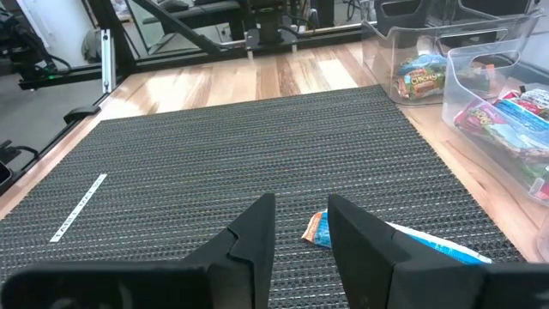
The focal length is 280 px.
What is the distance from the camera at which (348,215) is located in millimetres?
85

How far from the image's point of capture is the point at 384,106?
409mm

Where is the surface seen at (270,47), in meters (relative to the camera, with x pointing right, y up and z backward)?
(-0.016, 0.262, -0.674)

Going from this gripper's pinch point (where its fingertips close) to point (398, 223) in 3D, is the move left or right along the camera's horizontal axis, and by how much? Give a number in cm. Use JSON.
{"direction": "right", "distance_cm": 9.3}

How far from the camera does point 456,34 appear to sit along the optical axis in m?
0.327

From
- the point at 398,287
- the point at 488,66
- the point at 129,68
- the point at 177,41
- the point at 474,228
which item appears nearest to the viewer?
the point at 398,287

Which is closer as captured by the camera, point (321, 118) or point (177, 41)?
point (321, 118)

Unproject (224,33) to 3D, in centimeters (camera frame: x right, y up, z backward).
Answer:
(-21.8, 50.4, -114.2)

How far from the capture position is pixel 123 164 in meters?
0.370

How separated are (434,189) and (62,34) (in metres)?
4.563

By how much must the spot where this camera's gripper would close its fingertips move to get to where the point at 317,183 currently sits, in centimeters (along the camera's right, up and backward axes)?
(3.2, -1.0, -18.3)

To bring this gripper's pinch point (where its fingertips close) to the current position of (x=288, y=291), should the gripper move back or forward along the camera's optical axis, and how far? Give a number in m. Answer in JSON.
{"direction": "forward", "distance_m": 0.095}

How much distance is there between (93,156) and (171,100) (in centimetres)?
18.2

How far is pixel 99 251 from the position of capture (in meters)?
0.255

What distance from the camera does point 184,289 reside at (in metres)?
0.037

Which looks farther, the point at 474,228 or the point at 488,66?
the point at 488,66

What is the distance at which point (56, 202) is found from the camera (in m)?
0.323

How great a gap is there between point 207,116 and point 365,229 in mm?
416

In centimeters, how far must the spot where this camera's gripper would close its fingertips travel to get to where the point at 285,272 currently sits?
12.9

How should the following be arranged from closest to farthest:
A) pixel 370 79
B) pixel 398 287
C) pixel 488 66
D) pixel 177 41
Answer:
pixel 398 287
pixel 488 66
pixel 370 79
pixel 177 41

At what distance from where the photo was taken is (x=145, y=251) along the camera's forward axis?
0.250 m

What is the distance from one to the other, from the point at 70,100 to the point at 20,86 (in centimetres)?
24.2

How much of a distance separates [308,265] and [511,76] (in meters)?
0.370

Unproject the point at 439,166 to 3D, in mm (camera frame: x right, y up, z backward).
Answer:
(170, -11, -290)

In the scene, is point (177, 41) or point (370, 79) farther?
point (177, 41)

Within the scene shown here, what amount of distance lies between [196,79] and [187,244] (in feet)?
1.486

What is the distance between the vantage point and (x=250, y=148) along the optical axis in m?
0.364
